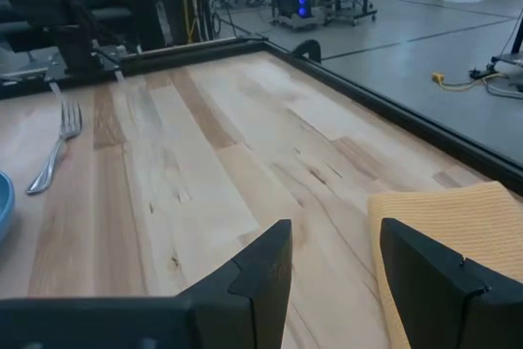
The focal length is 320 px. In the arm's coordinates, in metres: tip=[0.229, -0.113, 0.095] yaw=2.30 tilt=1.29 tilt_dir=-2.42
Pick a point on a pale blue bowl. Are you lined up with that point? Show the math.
Pale blue bowl: pixel (6, 194)
Where the gripper would land if lowered vertically: below the picture
Gap right in the picture: about -0.287 m
Gap up in the picture: about 0.145 m
Picture right, in the arm's axes = (cos(yaw), sin(yaw)) = (cos(2.30), sin(2.30)) = (-0.666, 0.746)
Picture up, in the arm's axes = (-sin(yaw), cos(yaw)) = (-0.746, -0.666)
Move = gap right * picture right + gap up * picture up = -0.287 * (-0.666, 0.746) + 0.145 * (-0.746, -0.666) = (0.083, -0.311) m
Goal = tip + move = (0.229, -0.113) + (0.083, -0.311) = (0.312, -0.424) m
Length of the move = sqrt(0.083^2 + (-0.311)^2) = 0.322 m
Lined up (within 0.02 m)? 0.322 >= 0.02, so no
